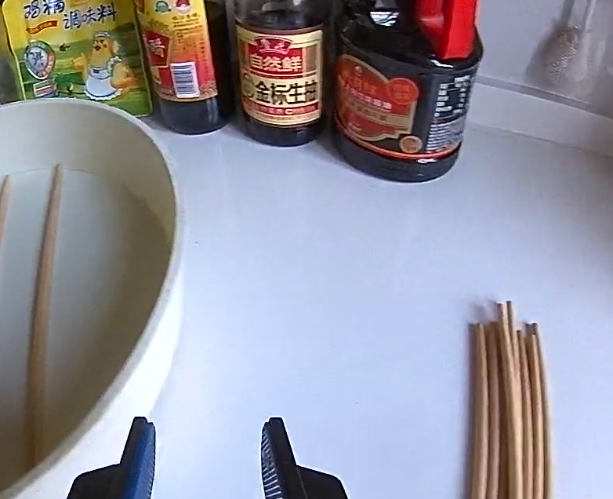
depth from camera for pixel (206, 286) about 28.3 cm
Which is the more faraway one, pixel (537, 259) or pixel (427, 464)? pixel (537, 259)
Estimate the extra distance from the camera to pixel (268, 81) compared with pixel (439, 381). about 7.4 cm
